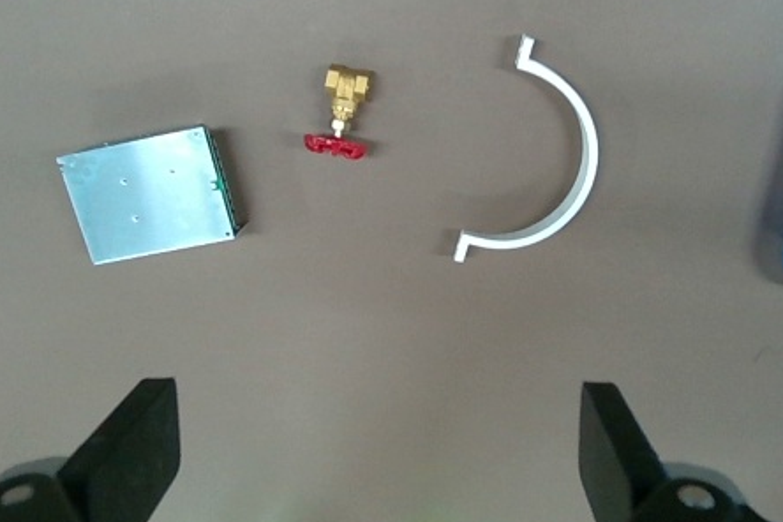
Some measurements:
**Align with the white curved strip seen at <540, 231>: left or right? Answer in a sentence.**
The white curved strip seen at <540, 231> lies to the gripper's right.

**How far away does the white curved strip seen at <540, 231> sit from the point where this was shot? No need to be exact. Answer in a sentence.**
The depth of the white curved strip seen at <540, 231> is 58cm.

